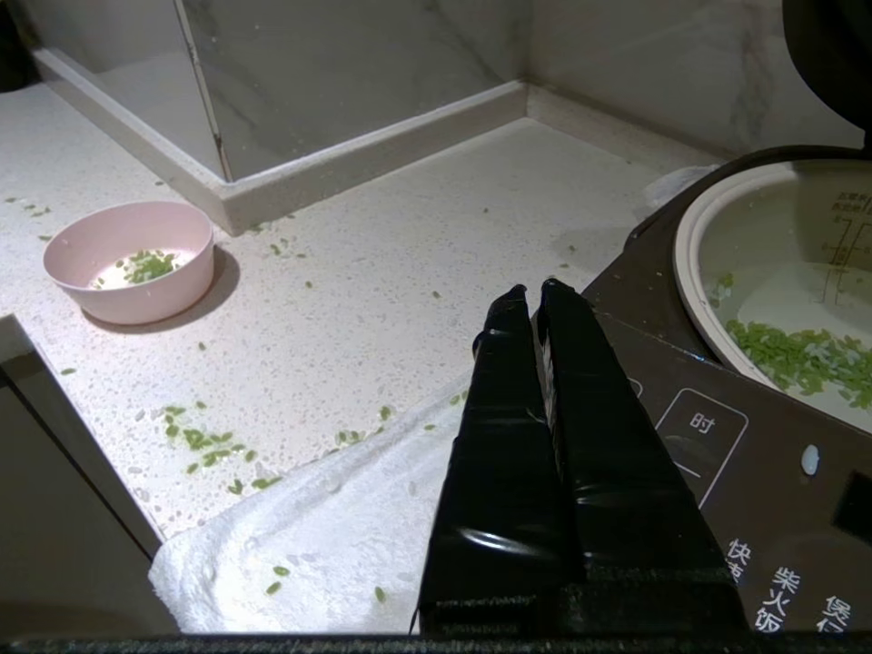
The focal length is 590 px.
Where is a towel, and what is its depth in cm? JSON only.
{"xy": [326, 537], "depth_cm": 32.3}
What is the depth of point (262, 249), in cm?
51.9
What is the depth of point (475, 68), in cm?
67.1
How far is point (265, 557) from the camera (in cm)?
31.3
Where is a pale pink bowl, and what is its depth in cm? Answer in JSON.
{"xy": [120, 230], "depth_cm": 48.3}
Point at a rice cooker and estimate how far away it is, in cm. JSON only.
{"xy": [855, 273], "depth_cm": 35.9}
